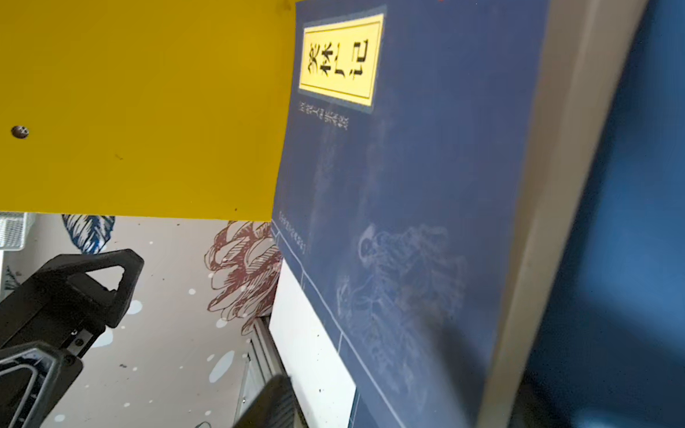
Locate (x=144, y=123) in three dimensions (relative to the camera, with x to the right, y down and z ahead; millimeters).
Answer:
(-100, -45, 216)

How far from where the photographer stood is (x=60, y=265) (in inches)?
12.91

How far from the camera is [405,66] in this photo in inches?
4.49

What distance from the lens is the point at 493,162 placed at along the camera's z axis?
3.23 inches

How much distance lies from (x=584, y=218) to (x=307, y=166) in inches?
5.52

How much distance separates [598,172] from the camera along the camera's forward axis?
78 millimetres

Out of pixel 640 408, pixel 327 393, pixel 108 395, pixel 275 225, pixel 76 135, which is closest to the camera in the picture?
pixel 640 408

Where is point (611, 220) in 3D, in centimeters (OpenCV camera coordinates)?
(5.8, 0.1, 7.6)

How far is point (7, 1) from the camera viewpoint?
0.181 m

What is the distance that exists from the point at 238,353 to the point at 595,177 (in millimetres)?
810

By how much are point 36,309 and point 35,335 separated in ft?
0.053

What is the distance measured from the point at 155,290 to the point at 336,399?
373 mm

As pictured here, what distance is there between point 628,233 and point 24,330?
0.372 meters

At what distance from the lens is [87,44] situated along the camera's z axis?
19.6 cm

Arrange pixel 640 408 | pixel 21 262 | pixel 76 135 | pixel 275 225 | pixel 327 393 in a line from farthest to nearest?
pixel 21 262 → pixel 327 393 → pixel 275 225 → pixel 76 135 → pixel 640 408

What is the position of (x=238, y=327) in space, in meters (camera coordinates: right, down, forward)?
(-0.184, 0.192, 0.789)

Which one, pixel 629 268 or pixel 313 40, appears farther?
pixel 313 40

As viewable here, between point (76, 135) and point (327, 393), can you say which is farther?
point (327, 393)

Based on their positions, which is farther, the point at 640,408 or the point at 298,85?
the point at 298,85

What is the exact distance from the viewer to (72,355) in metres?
0.328

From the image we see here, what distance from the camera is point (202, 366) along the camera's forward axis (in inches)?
31.10

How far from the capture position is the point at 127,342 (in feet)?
2.353

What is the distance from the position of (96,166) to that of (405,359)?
0.182 m
